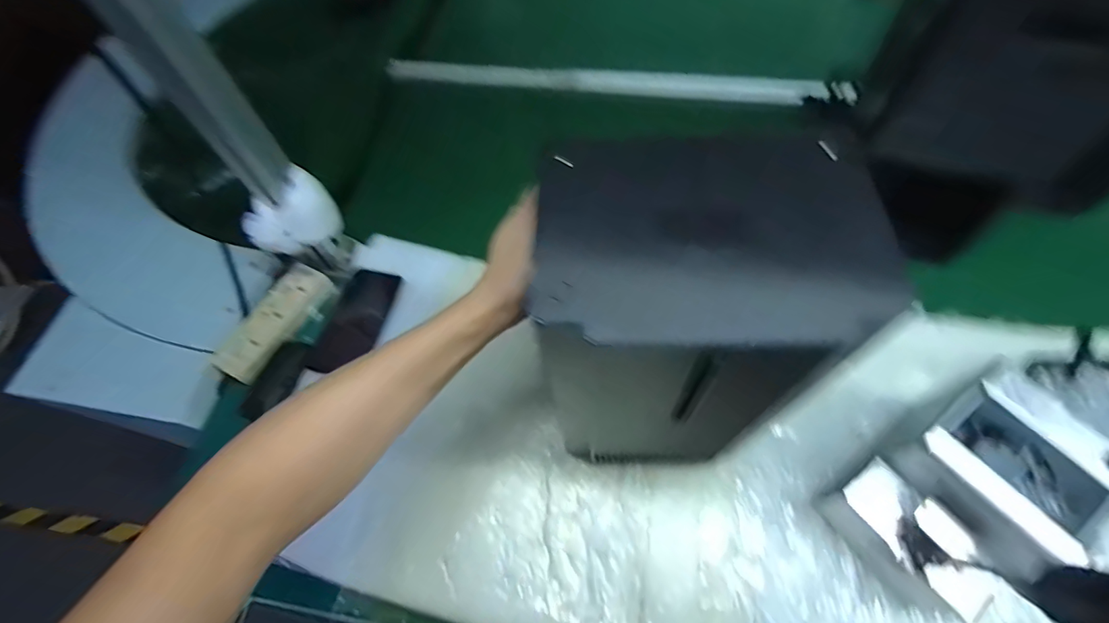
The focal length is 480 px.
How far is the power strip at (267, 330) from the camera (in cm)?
65.3
